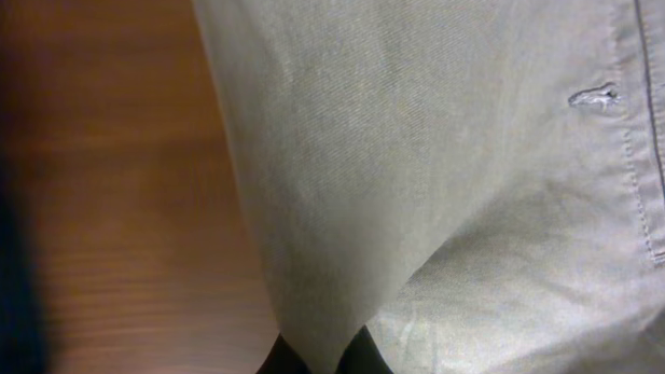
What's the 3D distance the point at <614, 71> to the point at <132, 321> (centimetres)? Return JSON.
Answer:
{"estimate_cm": 27}
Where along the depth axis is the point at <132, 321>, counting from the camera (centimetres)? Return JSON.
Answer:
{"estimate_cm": 18}
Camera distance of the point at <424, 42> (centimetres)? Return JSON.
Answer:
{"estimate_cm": 16}
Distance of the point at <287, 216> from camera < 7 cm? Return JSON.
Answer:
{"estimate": false}
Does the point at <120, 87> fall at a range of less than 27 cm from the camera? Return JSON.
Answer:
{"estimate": true}
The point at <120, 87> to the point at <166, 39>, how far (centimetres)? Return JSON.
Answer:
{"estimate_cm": 3}
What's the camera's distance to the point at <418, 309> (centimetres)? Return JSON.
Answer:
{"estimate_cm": 18}
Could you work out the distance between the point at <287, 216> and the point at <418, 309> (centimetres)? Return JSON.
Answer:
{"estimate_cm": 8}
